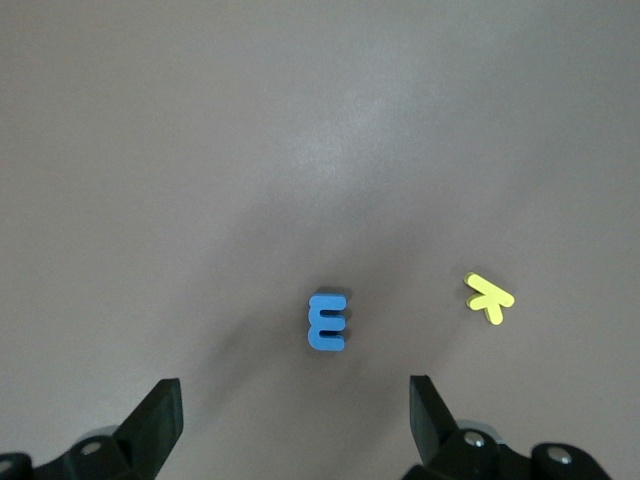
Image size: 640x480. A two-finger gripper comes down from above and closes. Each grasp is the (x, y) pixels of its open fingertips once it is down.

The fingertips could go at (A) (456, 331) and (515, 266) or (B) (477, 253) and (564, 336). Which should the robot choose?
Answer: A

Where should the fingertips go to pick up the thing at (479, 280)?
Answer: [[463, 324], [501, 269]]

